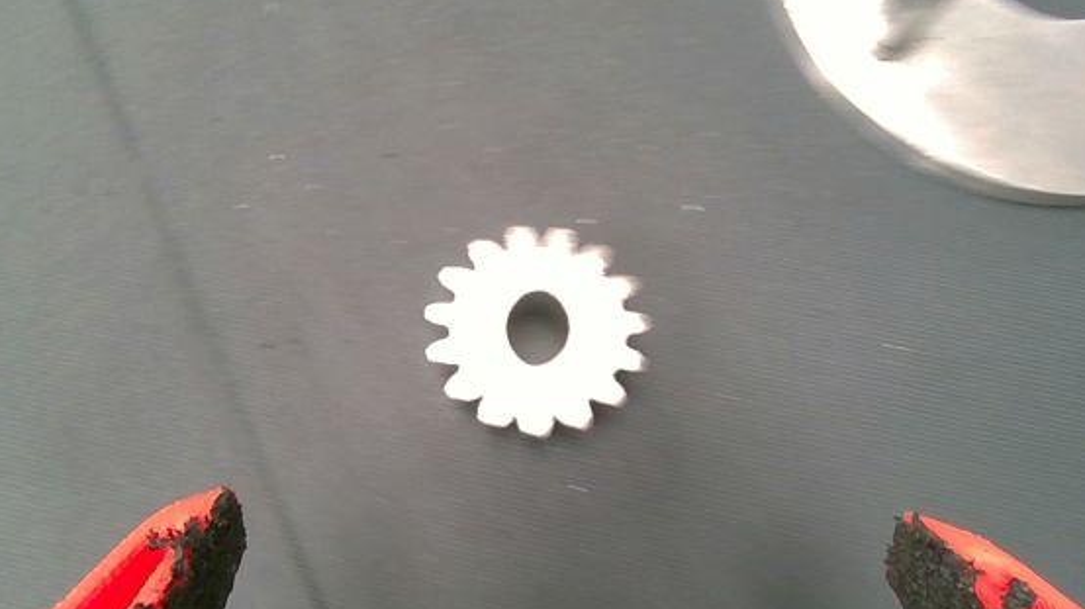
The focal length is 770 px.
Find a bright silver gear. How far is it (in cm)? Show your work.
Location: (535, 394)
Opposite edges: (447, 331), (643, 331)
Size in pixels = 643 - 447 = 196 px
Real size: about 3.8 cm
Distance from the camera = focal length * real size / size in pixels = 770 * 3.8 / 196 = 14.9 cm
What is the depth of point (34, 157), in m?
0.17
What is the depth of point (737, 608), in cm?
16.3
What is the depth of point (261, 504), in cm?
16.4
